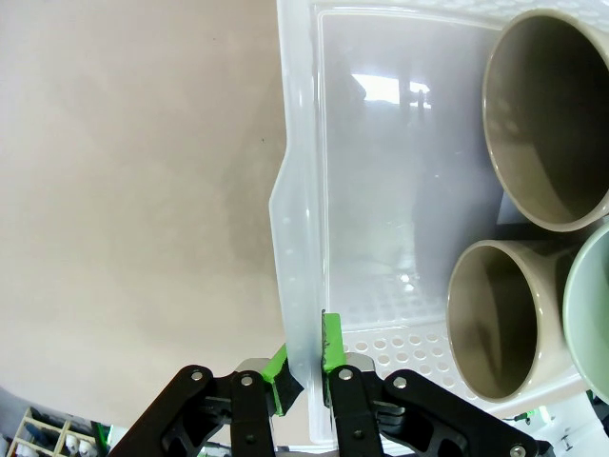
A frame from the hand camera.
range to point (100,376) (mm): 256
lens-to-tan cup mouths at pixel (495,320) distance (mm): 189
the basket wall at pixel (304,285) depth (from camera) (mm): 99
